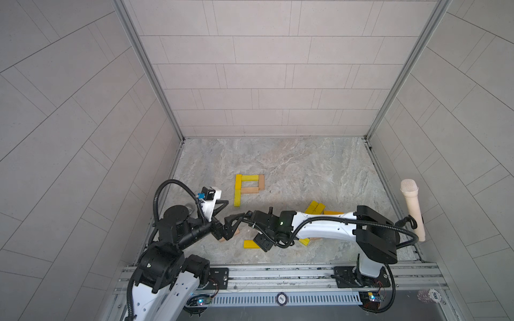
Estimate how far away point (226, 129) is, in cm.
121.0
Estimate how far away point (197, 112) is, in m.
1.110
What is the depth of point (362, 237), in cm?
43.9
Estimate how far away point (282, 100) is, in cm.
106.8
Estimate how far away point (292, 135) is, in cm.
126.3
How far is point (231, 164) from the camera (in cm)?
109.8
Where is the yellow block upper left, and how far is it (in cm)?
(238, 177), 102.5 cm
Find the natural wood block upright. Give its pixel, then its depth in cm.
(246, 189), 98.6 cm
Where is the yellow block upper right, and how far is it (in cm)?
(244, 177), 104.1 cm
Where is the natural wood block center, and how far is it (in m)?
(262, 176), 1.030 m
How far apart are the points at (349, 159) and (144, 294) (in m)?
1.053
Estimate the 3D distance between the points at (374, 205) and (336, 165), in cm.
26.7
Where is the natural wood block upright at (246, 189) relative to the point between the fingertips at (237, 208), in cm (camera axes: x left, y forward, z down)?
0.6, 35.2, 0.5
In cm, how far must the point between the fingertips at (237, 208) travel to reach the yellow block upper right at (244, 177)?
41.0
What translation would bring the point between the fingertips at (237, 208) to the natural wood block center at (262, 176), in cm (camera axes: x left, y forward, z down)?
-7.1, 39.5, -5.5
